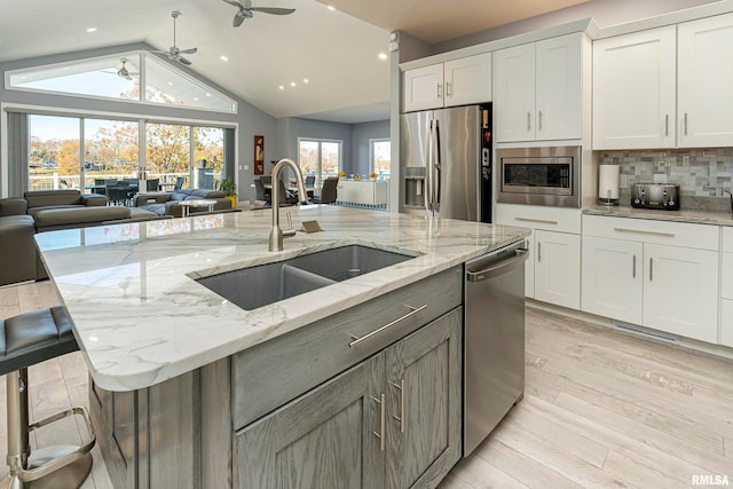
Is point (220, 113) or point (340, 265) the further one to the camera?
point (220, 113)

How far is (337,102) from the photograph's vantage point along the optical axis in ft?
31.1

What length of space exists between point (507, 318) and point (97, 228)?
200cm

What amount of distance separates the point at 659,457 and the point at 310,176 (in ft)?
34.2

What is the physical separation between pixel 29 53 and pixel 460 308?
9213 millimetres

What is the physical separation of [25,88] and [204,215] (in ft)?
25.2

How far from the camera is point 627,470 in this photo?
1.65 metres

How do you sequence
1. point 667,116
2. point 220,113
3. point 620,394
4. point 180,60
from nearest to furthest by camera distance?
point 620,394 → point 667,116 → point 180,60 → point 220,113

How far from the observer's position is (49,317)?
1.42 metres

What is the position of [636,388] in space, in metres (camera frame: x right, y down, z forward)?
(1.48, 0.79, 2.26)

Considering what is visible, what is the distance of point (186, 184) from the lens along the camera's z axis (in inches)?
396

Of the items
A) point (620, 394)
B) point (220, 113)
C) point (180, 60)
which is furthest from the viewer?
point (220, 113)

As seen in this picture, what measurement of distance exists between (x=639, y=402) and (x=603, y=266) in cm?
118

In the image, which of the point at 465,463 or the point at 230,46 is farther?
the point at 230,46

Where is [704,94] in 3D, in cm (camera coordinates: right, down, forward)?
(225, -100, 274)

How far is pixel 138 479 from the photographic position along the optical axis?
117 centimetres

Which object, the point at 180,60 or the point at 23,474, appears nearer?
the point at 23,474

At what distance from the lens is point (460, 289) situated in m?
1.52

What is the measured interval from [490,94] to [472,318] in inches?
103

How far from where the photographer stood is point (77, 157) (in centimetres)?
828

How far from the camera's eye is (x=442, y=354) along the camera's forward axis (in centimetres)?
143

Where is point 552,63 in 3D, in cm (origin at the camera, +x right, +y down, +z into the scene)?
(143, -139, 317)

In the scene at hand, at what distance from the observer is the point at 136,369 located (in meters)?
0.65
